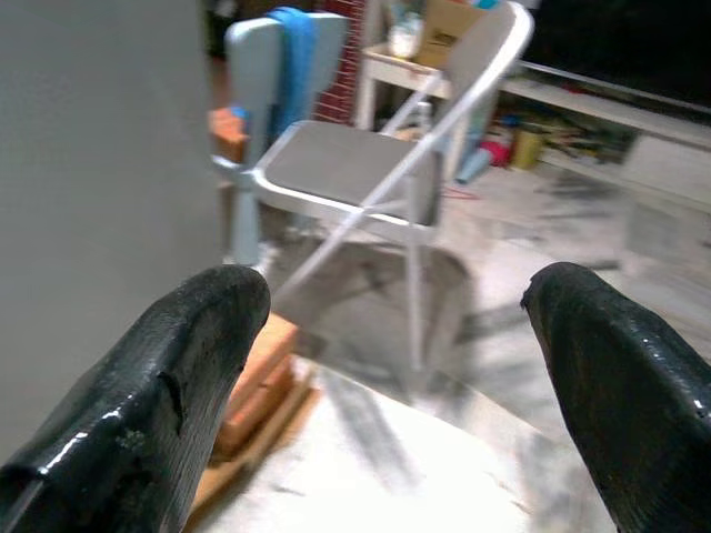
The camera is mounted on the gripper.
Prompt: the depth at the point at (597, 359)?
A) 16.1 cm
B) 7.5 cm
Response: B)

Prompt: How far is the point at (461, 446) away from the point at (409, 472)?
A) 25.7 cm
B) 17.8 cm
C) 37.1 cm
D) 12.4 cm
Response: D)

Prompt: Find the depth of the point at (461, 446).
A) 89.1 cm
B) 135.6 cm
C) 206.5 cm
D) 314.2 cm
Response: A)

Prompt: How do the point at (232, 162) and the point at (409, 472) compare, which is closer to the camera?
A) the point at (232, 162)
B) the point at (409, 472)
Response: B)

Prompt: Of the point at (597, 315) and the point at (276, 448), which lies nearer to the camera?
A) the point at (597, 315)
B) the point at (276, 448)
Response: A)

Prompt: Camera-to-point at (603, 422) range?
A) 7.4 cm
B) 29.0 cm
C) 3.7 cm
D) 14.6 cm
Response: A)

